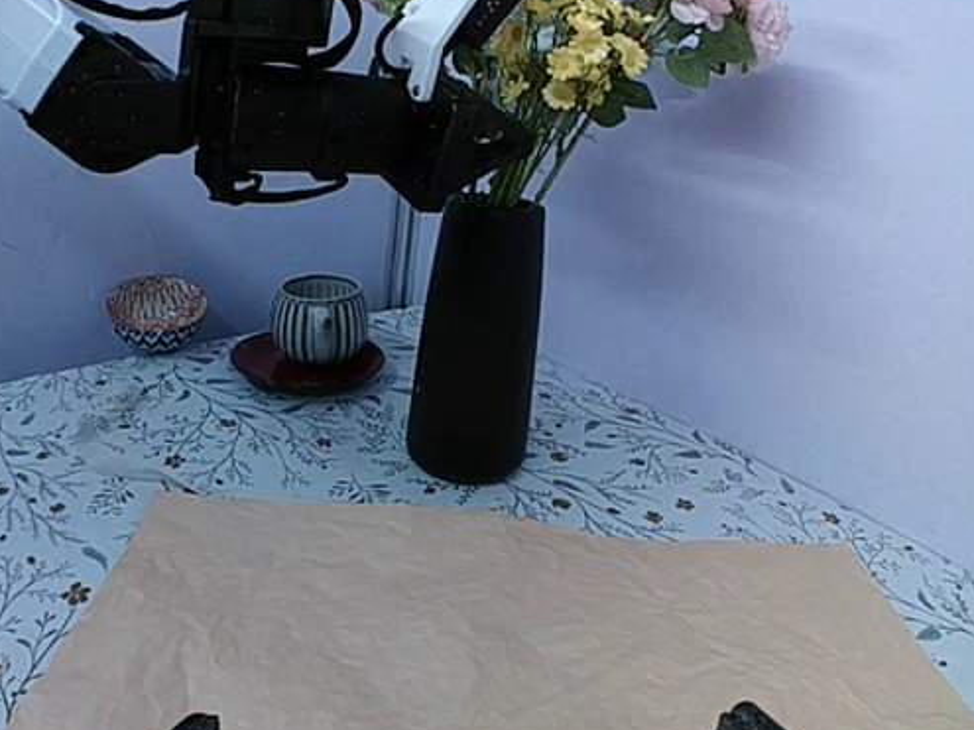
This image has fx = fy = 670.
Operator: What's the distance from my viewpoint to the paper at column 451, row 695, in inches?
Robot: Approximately 12.9 inches.
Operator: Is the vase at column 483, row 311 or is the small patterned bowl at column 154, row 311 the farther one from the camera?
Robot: The small patterned bowl.
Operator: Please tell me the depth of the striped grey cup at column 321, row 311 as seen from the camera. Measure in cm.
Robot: Approximately 62.4 centimeters.
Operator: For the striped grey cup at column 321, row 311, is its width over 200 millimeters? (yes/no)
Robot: No.
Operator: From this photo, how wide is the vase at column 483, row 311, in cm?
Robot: Approximately 8.4 centimeters.
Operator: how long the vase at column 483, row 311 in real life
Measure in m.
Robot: Approximately 0.210 meters.
